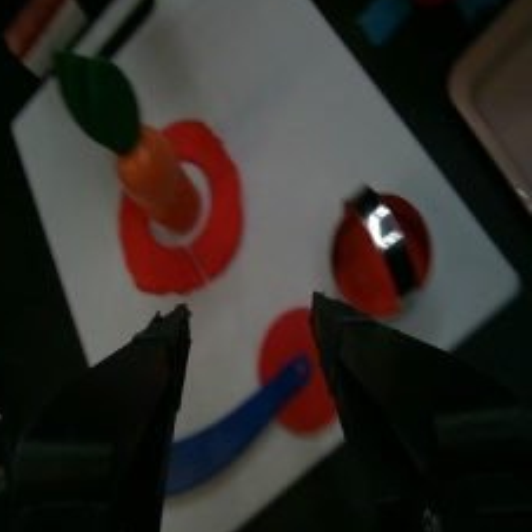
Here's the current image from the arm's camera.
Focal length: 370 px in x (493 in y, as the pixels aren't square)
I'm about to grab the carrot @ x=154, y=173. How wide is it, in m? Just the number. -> 0.037
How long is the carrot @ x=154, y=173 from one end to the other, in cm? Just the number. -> 7.4
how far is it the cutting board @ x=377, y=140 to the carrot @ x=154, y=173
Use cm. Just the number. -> 15.6
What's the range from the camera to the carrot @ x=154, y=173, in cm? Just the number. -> 24.0
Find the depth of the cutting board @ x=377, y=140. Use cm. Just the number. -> 25.9
